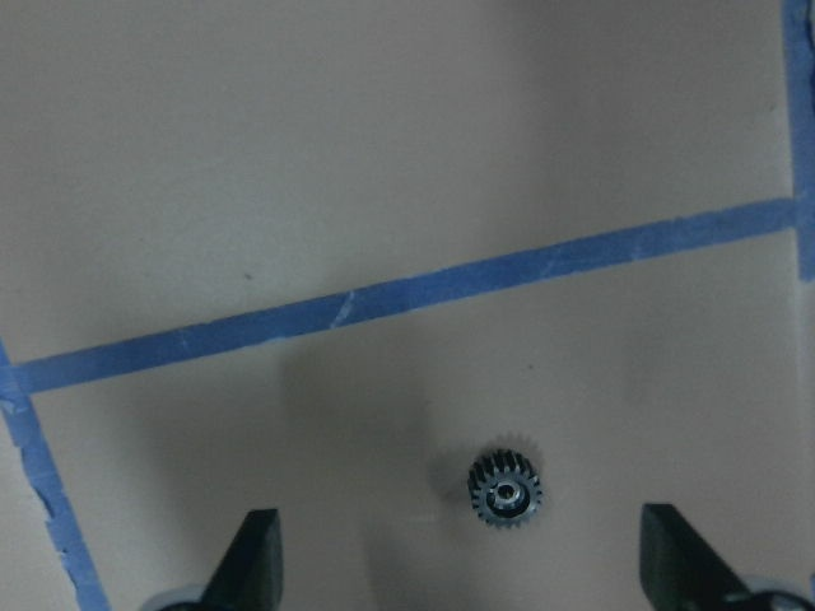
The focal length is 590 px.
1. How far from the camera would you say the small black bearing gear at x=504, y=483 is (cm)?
18 cm
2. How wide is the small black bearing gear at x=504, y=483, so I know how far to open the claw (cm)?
2 cm
